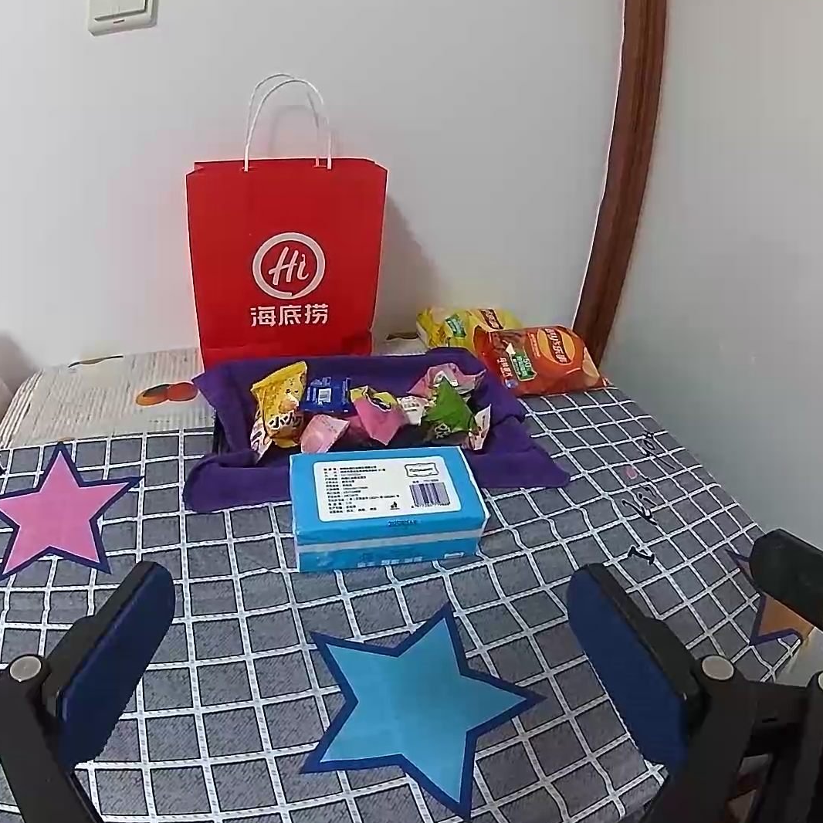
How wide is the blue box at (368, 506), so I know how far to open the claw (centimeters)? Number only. 9.9
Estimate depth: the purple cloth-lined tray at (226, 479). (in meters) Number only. 0.417
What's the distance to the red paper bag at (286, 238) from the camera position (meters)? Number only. 0.498
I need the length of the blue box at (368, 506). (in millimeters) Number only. 154
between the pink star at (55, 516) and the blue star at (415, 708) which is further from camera pink star
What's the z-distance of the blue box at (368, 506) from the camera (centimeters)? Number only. 37.0
